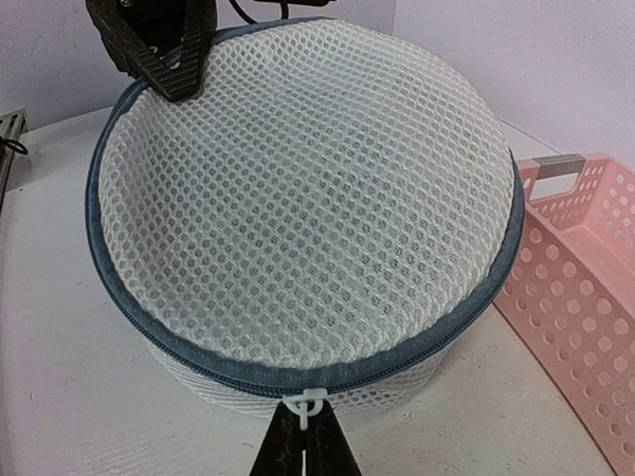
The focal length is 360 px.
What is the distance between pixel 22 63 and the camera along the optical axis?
37.4 centimetres

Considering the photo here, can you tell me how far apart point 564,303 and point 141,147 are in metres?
0.225

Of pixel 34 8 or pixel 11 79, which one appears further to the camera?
pixel 11 79

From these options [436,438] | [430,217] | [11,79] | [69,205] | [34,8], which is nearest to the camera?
[430,217]

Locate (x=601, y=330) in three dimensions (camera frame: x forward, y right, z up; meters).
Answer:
(0.149, 0.152, -0.050)

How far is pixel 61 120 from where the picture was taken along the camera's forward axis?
0.469 metres

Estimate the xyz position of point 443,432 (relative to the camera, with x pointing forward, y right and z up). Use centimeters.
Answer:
(16.9, 6.9, -10.4)

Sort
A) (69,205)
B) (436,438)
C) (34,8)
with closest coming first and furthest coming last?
(436,438)
(69,205)
(34,8)

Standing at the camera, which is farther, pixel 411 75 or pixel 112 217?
pixel 411 75

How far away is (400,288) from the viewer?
4.02 inches

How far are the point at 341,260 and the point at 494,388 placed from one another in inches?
6.02

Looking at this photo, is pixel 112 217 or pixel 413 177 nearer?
pixel 112 217

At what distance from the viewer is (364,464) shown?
155mm

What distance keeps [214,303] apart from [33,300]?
0.209m

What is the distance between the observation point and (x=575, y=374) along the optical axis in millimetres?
170

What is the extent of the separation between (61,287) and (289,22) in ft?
0.765

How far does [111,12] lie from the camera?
0.431ft

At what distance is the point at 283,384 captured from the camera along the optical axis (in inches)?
3.25

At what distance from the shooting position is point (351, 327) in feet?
0.306

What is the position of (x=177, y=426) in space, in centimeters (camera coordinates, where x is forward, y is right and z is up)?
(16.1, -7.1, -9.8)

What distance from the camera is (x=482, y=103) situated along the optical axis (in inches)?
5.12

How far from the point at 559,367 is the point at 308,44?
23.1 cm

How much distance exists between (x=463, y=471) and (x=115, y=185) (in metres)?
0.202
